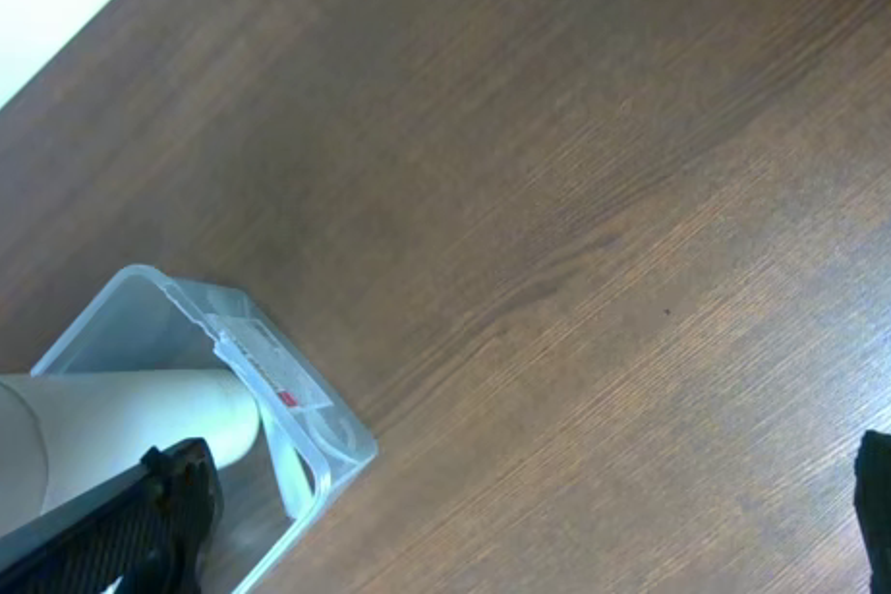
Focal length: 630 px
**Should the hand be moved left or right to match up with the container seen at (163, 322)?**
left

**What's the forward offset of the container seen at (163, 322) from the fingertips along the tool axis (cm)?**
29.0 centimeters

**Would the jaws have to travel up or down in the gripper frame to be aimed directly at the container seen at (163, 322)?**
down

